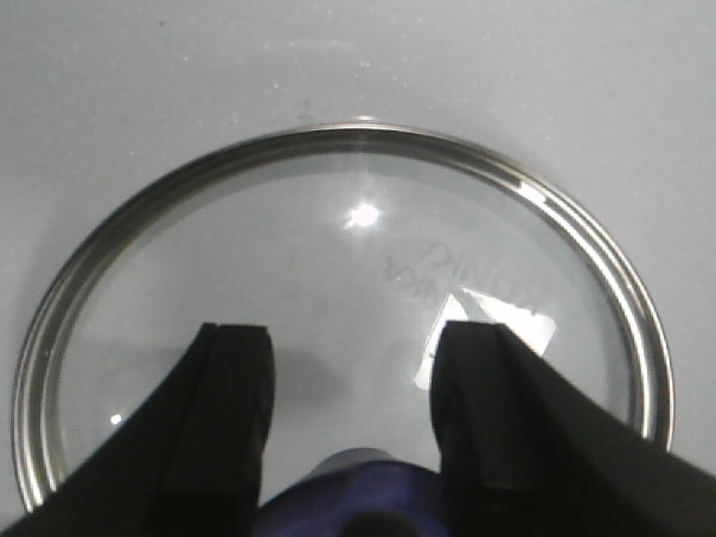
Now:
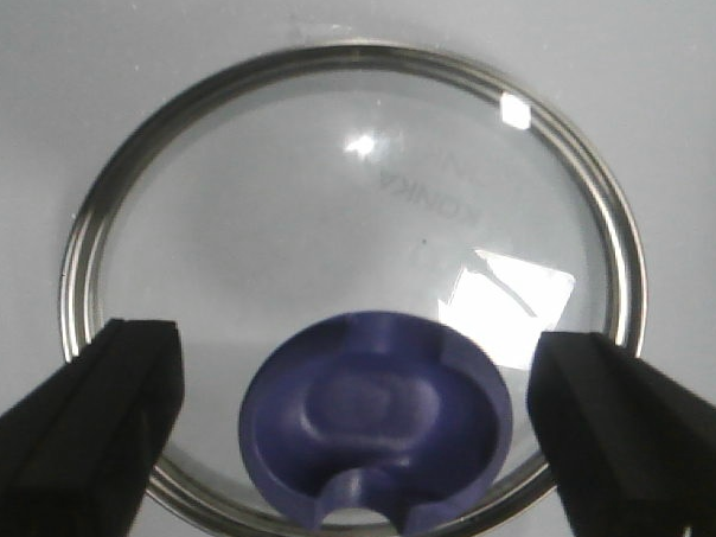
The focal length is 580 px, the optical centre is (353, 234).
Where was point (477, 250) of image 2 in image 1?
hidden
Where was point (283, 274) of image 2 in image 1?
hidden
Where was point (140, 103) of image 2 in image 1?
[127, 178]
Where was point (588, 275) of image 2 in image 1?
[601, 374]
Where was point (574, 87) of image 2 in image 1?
[594, 179]
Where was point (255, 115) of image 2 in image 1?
[252, 194]
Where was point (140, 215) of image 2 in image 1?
[120, 295]
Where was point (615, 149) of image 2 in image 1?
[635, 245]
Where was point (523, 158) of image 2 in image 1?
[537, 249]
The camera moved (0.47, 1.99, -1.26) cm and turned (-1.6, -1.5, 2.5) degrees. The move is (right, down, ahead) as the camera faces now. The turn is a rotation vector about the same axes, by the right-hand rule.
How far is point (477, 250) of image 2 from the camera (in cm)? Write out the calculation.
In image 1: hidden, so can't triangulate
Estimated depth ≈ 18.0 cm
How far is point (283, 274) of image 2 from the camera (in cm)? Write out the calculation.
In image 1: hidden, so can't triangulate
Estimated depth ≈ 17.8 cm
